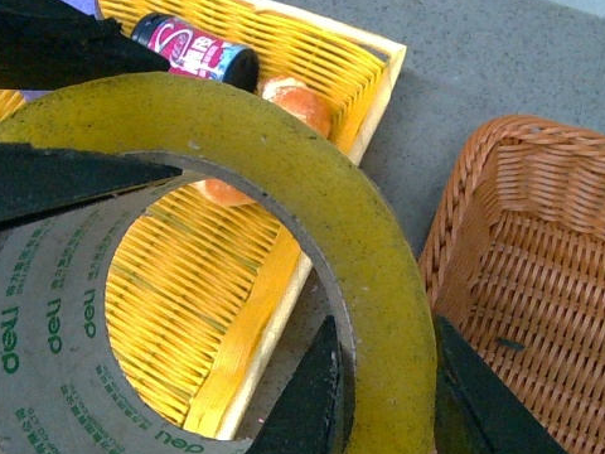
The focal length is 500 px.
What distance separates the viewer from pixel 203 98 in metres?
0.092

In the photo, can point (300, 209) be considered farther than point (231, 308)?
No

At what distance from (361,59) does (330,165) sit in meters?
0.245

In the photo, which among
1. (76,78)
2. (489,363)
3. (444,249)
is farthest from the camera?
(489,363)

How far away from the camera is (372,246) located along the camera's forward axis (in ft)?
0.293

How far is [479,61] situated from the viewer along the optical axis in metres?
0.369

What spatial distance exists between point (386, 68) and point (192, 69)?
12.4 cm

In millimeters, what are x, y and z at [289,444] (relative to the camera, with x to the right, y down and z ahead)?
(-2, 29, 66)

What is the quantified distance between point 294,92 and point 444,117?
11.6cm

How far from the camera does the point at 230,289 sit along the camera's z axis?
32.1cm

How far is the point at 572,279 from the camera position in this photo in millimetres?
295

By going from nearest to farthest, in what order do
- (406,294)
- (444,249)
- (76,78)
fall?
(406,294)
(76,78)
(444,249)

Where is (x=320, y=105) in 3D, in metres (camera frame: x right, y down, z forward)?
(0.012, -0.077, 0.316)

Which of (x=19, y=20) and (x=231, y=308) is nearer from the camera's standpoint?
(x=19, y=20)

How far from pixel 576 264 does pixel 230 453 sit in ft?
0.833

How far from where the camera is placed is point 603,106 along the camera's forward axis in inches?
13.67

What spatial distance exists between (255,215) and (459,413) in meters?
0.262

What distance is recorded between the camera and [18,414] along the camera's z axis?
0.104 metres

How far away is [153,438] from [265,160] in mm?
82

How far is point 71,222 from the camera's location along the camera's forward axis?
4.52 inches

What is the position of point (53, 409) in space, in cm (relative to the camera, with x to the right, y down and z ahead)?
(-5.5, 4.0, 11.4)

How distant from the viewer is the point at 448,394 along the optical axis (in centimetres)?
8.4

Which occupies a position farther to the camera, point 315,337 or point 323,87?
point 323,87
